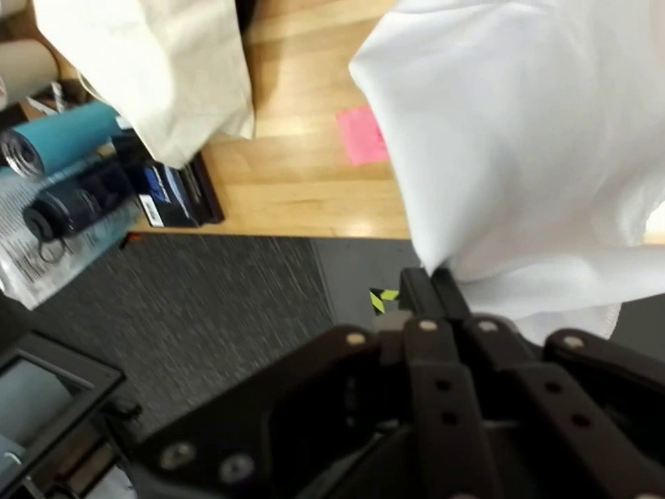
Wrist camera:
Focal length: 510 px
I need to know which is nearer the camera, the surface at (x=122, y=298) or the surface at (x=89, y=386).
Answer:
Depth-wise, of the surface at (x=122, y=298) and the surface at (x=89, y=386), the nearer is the surface at (x=122, y=298).
Tell me which of the surface at (x=51, y=340) and the surface at (x=291, y=298) sits nearer to the lens.
Answer:
The nearer to the camera, of the surface at (x=51, y=340) and the surface at (x=291, y=298), is the surface at (x=291, y=298).
Of the surface at (x=266, y=244) and the surface at (x=237, y=21), which has the smaller depth?
Answer:
Between the surface at (x=266, y=244) and the surface at (x=237, y=21), the one that comes first in depth is the surface at (x=237, y=21).
The surface at (x=127, y=414) is less than 5.6 ft from camera, true?
Answer:
No.
